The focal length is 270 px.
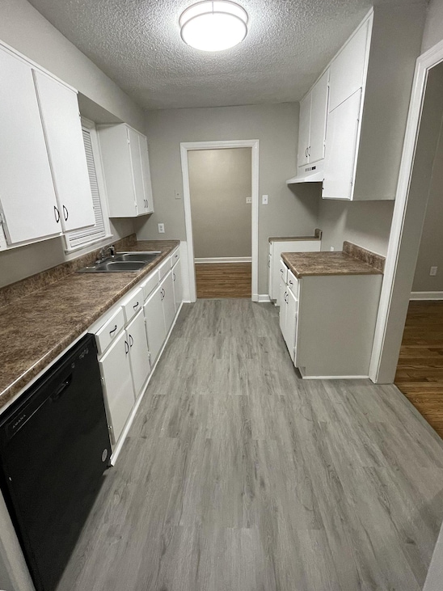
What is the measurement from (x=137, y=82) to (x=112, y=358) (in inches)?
96.8

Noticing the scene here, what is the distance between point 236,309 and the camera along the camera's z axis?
373cm

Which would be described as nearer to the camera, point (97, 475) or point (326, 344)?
point (97, 475)

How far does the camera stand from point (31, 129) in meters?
1.30

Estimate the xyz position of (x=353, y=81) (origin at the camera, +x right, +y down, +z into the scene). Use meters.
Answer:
(0.88, -1.44, 1.77)

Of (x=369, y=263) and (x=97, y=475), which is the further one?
(x=369, y=263)

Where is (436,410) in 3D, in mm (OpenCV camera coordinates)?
(1491, 789, 2003)

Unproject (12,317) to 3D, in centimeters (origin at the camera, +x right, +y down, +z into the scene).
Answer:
(-106, 11, 136)

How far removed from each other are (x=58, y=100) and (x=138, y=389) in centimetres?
194

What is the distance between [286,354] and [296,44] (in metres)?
2.50

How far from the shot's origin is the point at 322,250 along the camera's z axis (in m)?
3.44

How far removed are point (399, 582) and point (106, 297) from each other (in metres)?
1.81

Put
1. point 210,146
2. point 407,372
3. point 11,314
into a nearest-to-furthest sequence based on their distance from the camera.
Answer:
point 11,314 < point 407,372 < point 210,146

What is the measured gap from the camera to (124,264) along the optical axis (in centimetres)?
257

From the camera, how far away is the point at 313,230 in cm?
365

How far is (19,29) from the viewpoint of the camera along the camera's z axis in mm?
1286

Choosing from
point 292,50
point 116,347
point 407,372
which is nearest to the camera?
point 116,347

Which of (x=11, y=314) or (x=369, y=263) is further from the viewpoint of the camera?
(x=369, y=263)

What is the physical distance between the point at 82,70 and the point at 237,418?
2.71 meters

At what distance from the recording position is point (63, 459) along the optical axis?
3.71 ft

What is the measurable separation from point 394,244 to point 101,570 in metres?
2.35

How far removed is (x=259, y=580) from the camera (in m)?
1.18

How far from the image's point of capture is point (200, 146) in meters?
3.32
